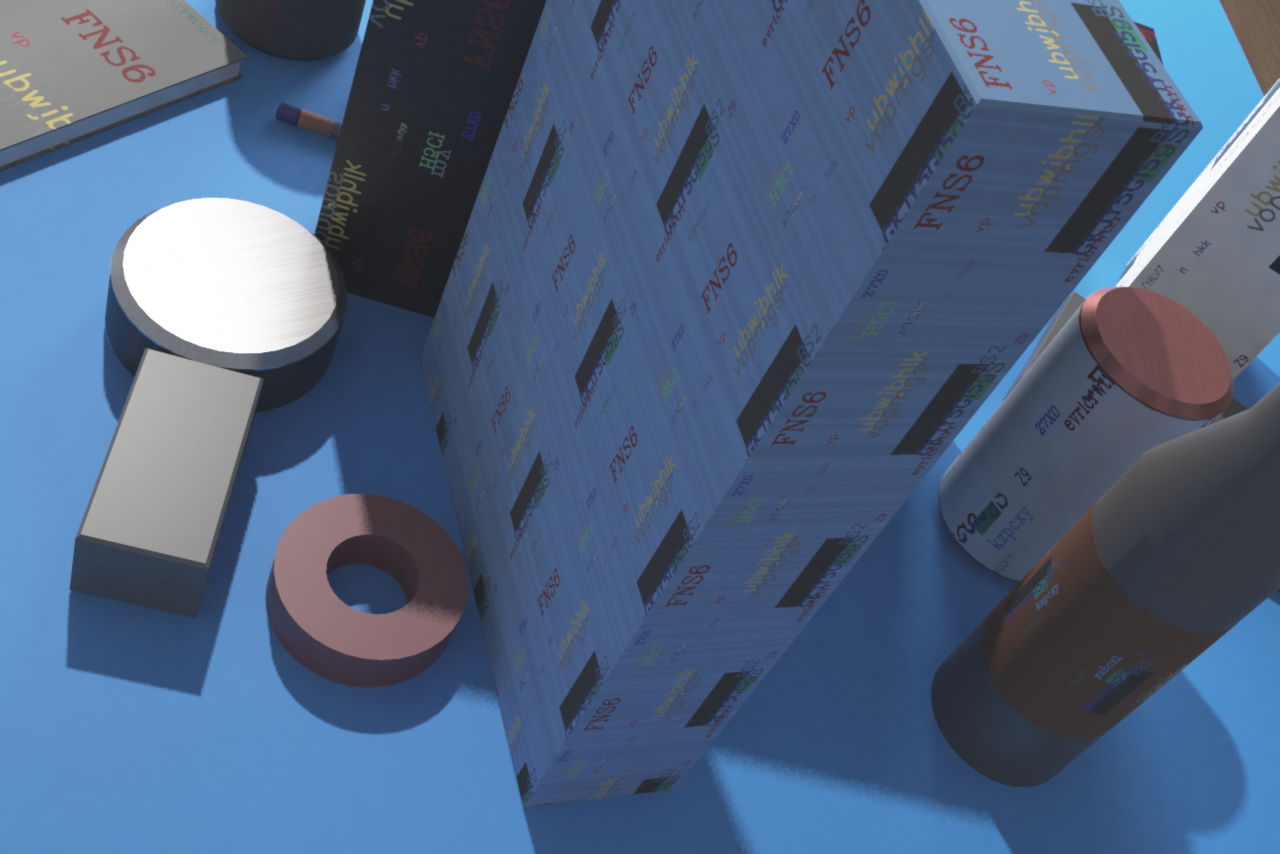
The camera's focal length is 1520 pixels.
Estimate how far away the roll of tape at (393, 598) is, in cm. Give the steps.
True span ≈ 6.5 cm
Edges: (272, 564), (460, 617)
Apparent span = √((460 − 272)² + (617 − 564)²) = 195 px
Depth = focal length × true span / apparent span = 1520 × 6.5 / 195 = 50.7 cm
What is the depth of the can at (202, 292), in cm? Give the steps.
True span ≈ 8.3 cm
Edges: (111, 266), (338, 332)
Apparent span = √((338 − 111)² + (332 − 266)²) = 236 px
Depth = focal length × true span / apparent span = 1520 × 8.3 / 236 = 53.5 cm
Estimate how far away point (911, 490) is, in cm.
39.5
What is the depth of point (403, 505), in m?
0.54
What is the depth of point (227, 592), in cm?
51.5
